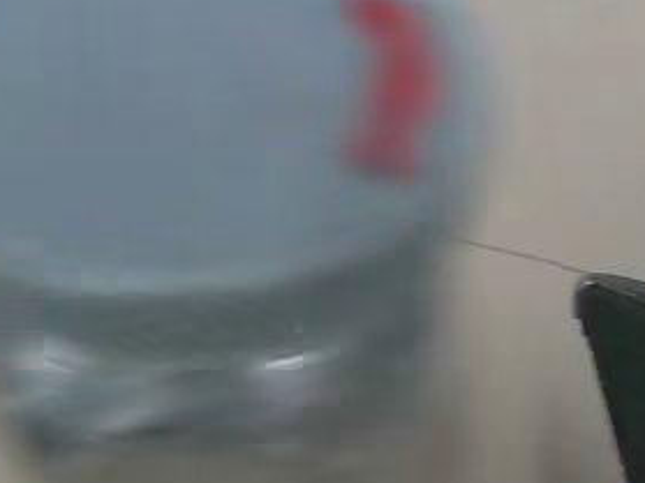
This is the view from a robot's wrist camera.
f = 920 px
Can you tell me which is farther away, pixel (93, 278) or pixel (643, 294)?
pixel (643, 294)
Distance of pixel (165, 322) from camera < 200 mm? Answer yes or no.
yes
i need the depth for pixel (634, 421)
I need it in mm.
approximately 95 mm
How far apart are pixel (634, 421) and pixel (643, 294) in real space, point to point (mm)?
approximately 13 mm
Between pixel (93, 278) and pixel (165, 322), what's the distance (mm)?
approximately 7 mm
